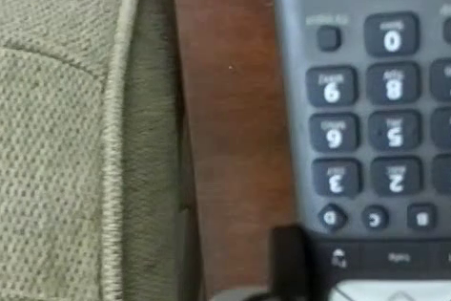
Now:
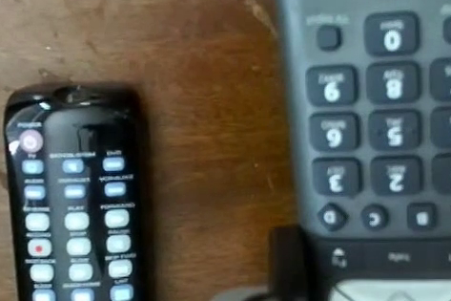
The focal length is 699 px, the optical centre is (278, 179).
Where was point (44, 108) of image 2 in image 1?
hidden
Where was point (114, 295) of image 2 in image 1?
hidden
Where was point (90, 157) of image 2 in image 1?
hidden
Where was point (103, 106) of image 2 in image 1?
hidden
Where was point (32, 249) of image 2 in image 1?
hidden
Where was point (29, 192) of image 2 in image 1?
hidden
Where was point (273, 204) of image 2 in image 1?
out of view
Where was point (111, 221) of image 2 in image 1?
hidden
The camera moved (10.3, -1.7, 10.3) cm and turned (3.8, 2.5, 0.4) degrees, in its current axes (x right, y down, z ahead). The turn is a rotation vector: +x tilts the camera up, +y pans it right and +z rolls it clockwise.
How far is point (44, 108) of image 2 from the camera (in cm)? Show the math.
Same point in image 1: hidden, so can't triangulate
Depth by eye ≈ 25.8 cm
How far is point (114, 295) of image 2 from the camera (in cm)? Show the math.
Same point in image 1: hidden, so can't triangulate
Depth by eye ≈ 26.9 cm
